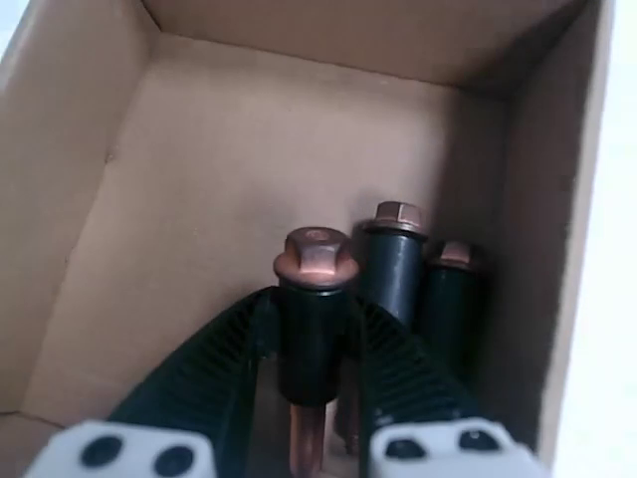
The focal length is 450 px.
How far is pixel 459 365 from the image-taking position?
13.1cm

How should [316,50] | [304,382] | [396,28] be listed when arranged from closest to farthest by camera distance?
[304,382], [396,28], [316,50]

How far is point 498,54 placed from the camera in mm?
148

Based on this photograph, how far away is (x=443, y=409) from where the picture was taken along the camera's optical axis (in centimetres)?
8.6

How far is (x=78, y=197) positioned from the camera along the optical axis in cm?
16.0

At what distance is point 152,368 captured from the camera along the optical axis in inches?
5.93

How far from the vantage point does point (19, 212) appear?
0.450 feet

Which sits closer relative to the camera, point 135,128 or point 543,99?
point 543,99

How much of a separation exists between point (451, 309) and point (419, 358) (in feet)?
0.110

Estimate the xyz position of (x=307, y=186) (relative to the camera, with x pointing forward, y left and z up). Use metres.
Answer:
(0.164, 0.007, 0.019)

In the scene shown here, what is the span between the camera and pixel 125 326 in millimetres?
155

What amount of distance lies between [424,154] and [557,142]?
0.050m

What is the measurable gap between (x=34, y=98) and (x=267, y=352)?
102mm

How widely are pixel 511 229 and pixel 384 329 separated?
0.183 ft

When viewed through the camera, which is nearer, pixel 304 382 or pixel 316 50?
pixel 304 382

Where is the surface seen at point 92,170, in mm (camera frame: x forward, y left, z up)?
(164, 86, 25)

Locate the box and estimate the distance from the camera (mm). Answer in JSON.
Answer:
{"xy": [200, 179], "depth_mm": 168}

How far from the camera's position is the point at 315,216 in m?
0.161
